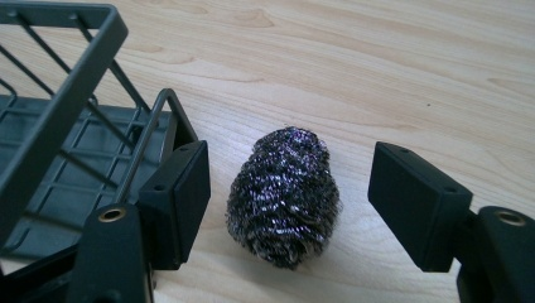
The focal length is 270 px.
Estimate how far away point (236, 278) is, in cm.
14.8
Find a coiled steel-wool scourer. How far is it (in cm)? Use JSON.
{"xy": [283, 207], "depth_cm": 11.3}
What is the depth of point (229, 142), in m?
0.188
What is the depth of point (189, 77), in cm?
21.7
